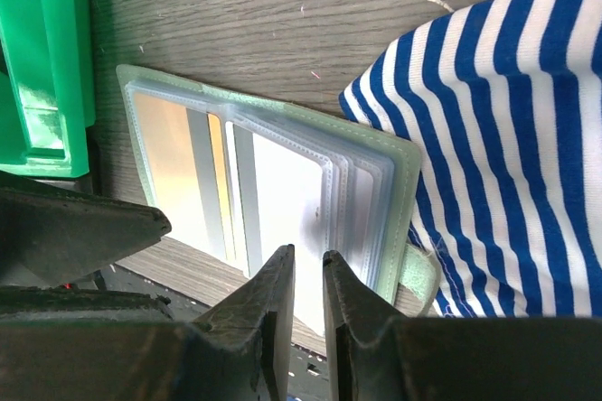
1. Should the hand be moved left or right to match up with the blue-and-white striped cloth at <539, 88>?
From what I can see, right.
